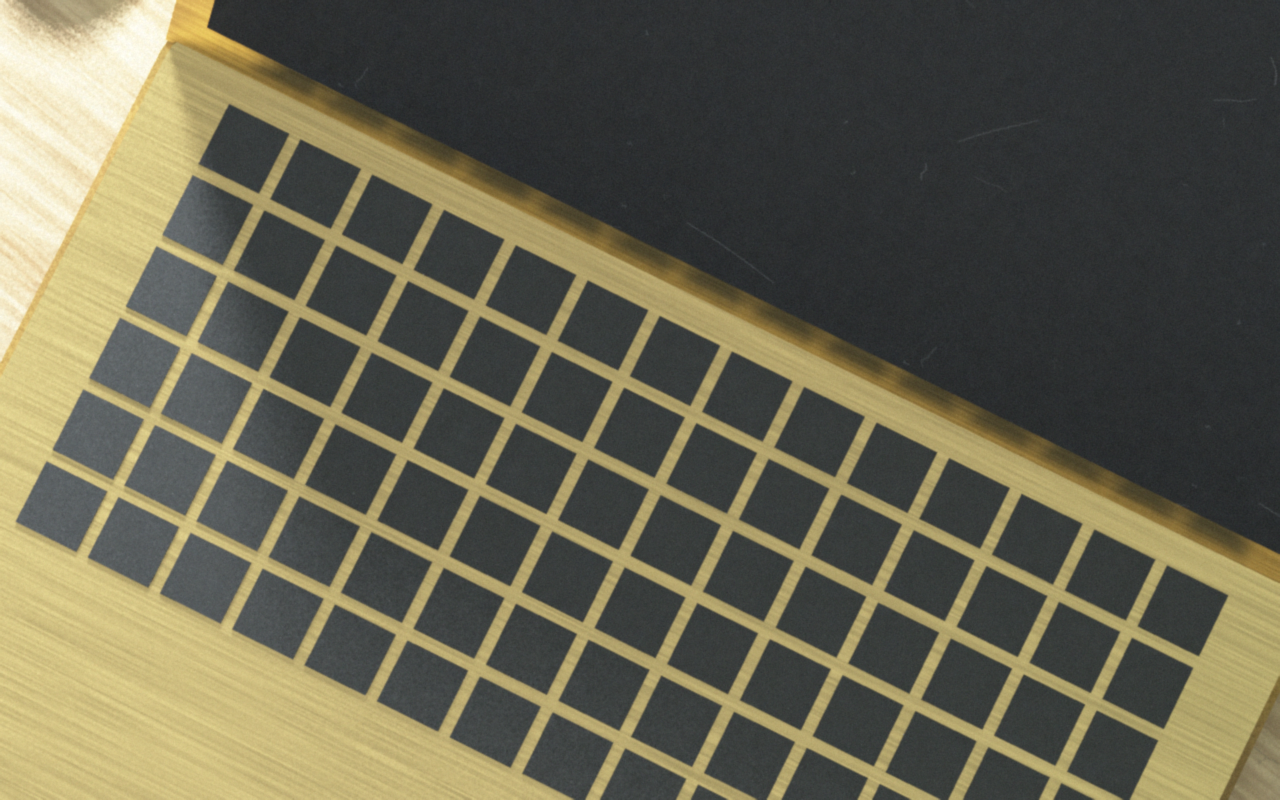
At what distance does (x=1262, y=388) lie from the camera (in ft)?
3.738

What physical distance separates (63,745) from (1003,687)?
22.1 centimetres

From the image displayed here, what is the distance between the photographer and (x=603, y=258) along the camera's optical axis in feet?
3.909

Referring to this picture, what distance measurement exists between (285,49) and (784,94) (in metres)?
0.128

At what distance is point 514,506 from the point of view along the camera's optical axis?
1.185 meters

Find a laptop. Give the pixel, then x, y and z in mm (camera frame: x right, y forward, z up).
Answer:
[657, 408], at (4, 1186, -2)

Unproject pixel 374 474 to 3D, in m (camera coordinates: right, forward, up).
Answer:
(-0.062, 1.185, -0.018)

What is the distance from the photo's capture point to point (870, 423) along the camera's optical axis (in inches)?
46.74

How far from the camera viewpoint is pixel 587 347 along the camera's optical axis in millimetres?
1188

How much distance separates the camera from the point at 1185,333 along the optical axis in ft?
3.729

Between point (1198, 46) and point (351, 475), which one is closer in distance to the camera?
point (1198, 46)

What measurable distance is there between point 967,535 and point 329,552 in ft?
0.492

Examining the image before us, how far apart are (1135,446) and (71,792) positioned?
0.261 m

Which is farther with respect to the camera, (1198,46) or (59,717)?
(59,717)

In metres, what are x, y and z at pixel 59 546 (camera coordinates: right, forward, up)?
(-0.136, 1.183, -0.034)

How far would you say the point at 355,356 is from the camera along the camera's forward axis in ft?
3.897

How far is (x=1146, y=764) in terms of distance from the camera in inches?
46.36
